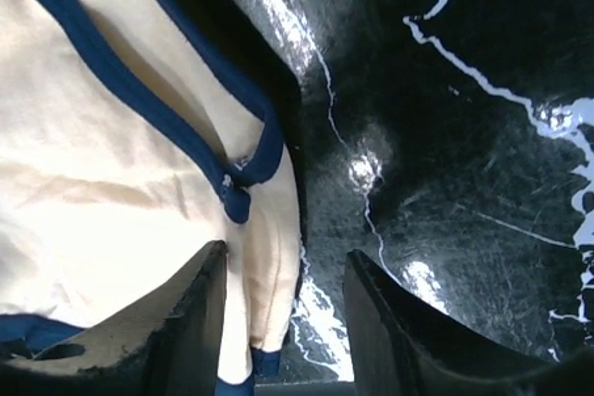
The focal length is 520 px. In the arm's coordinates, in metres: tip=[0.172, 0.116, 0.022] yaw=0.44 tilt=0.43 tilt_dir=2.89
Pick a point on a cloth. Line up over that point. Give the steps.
Cloth: at (60, 133)
Where the gripper would land: (293, 240)
Gap right in the image: about -0.065 m
Gap up in the image: about 0.034 m
Image right, in the arm's axes = (cos(yaw), sin(yaw)) = (cos(0.44), sin(0.44)) = (0.905, 0.426)
Image up, in the arm's axes = (-sin(yaw), cos(yaw)) = (-0.426, 0.905)
Move = gap right * image right + gap up * image up = -0.065 * (0.905, 0.426) + 0.034 * (-0.426, 0.905) = (-0.073, 0.003) m
Target = tip + move = (0.172, 0.116) + (-0.073, 0.003) = (0.099, 0.119) m
Length of the move = sqrt((-0.073)^2 + 0.003^2) = 0.073 m
Lined up already (within 0.02 m)? 0.073 >= 0.02, so no
